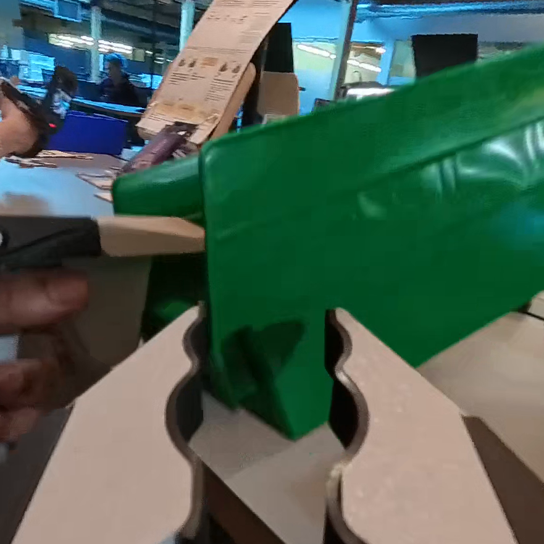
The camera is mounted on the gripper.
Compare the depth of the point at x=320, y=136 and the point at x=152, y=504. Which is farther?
the point at x=320, y=136
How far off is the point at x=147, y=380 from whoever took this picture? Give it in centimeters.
roughly 9.8 cm
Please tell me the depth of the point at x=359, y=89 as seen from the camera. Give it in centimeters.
roughly 201.7 cm
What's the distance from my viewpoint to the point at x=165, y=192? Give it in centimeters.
roughly 22.7 cm
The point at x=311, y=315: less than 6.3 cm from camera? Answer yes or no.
no
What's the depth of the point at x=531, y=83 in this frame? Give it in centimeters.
roughly 19.2 cm
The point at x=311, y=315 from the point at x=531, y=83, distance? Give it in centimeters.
roughly 11.8 cm
